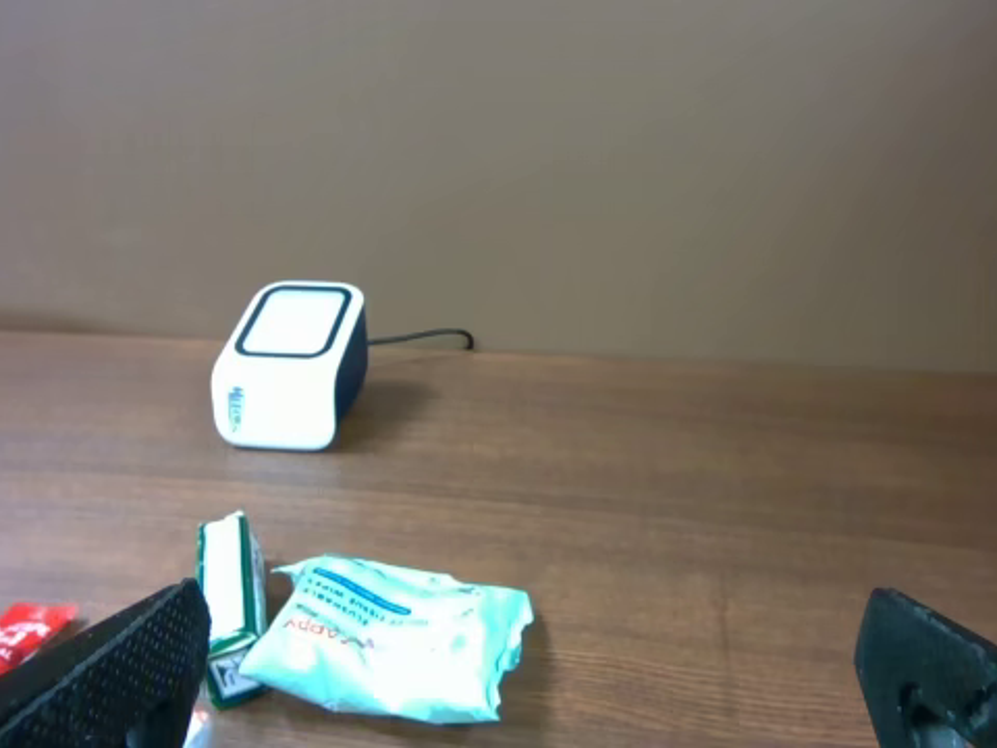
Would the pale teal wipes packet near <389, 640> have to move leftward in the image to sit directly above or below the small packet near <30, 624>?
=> yes
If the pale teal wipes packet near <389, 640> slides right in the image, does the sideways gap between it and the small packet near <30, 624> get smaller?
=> no
